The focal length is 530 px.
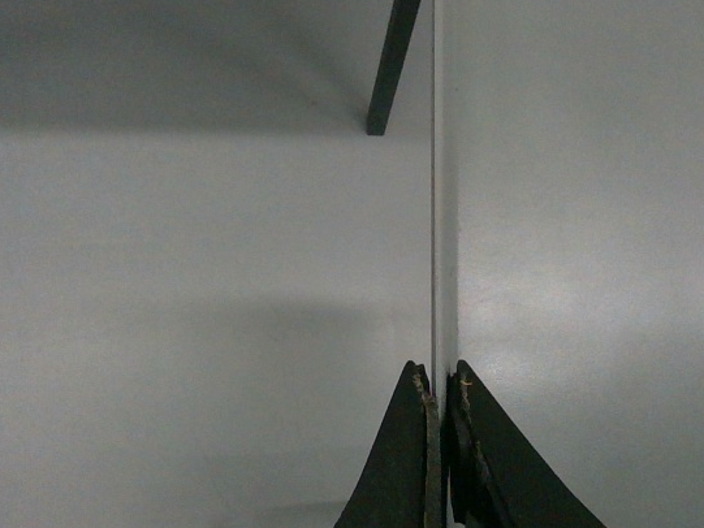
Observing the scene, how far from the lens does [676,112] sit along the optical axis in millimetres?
126

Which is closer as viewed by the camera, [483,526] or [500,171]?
[483,526]

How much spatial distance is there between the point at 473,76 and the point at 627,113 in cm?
3.9

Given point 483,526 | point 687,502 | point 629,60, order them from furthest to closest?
point 629,60, point 687,502, point 483,526

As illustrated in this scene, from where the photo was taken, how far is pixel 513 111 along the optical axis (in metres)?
0.123

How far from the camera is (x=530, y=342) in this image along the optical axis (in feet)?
0.395

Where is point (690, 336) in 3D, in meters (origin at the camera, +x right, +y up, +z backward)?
(0.075, -0.016, -0.111)

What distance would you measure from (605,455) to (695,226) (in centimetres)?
5.8

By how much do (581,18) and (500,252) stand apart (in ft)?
0.203

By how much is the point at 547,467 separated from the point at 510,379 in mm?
51

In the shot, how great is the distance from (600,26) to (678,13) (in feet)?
0.094

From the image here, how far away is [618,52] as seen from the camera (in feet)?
0.415

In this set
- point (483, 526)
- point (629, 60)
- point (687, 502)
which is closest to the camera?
point (483, 526)

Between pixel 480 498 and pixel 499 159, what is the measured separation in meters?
0.081

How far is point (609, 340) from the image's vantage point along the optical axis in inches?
4.33

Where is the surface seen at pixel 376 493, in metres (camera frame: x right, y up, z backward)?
(0.003, -0.029, -0.066)

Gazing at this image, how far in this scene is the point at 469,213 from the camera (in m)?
0.130

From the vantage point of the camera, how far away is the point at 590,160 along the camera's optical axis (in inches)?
4.53

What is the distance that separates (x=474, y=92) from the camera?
0.431 feet

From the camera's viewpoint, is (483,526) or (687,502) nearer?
(483,526)

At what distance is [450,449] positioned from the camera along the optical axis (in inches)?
3.43

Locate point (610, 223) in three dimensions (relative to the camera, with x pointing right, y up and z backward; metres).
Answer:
(0.058, 0.009, -0.113)

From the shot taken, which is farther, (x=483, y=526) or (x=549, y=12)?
(x=549, y=12)
